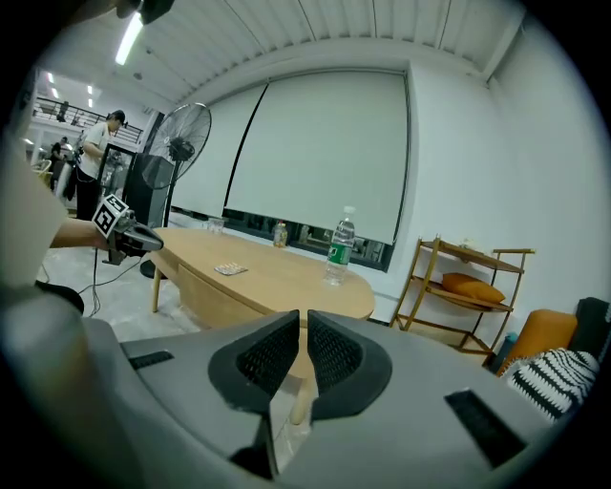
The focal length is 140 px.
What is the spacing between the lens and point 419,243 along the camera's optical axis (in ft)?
2.425

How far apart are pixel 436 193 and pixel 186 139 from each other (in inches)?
75.85

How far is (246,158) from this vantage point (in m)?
1.436

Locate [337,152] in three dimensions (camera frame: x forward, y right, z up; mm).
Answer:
(1121, 273, 771)

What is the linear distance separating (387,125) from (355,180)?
633 mm

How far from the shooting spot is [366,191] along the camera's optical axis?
106.0cm

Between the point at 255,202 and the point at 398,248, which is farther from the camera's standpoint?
the point at 255,202

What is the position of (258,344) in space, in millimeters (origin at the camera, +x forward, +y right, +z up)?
(70, -27, -59)

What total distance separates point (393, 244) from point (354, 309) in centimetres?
94.7

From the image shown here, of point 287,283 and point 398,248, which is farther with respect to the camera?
point 398,248

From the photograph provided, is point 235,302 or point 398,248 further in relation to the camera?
point 398,248

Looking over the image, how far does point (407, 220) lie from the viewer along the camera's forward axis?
84.9 cm

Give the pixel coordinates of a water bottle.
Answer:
[339, 247]

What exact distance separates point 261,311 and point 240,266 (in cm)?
18.3

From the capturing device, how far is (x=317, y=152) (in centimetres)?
117.8

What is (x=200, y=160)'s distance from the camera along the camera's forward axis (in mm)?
1739

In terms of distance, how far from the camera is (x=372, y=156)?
1029 millimetres

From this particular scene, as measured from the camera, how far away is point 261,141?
1.375 m
